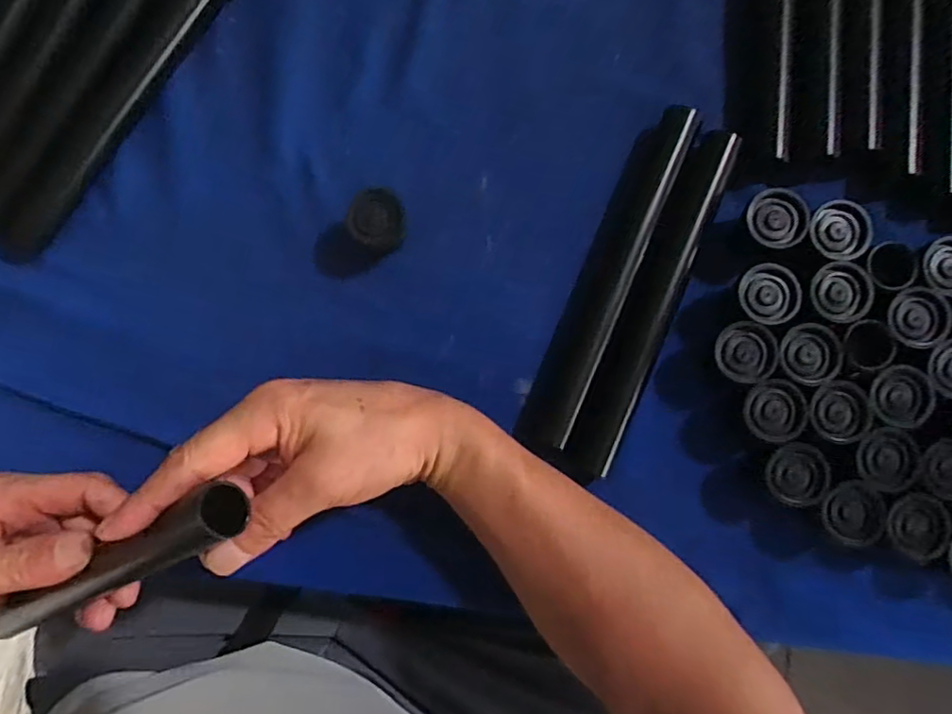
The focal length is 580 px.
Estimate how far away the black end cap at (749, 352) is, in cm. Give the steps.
Edge pixels: (713, 351), (778, 351)
True span ≈ 3.7 cm
Apparent span = 778 − 713 = 65 px
Depth = focal length × true span / apparent span = 580 × 3.7 / 65 = 33.0 cm
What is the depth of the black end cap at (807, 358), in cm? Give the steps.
Edge pixels: (778, 354), (843, 354)
True span ≈ 3.6 cm
Apparent span = 843 − 778 = 65 px
Depth = focal length × true span / apparent span = 580 × 3.6 / 65 = 32.1 cm
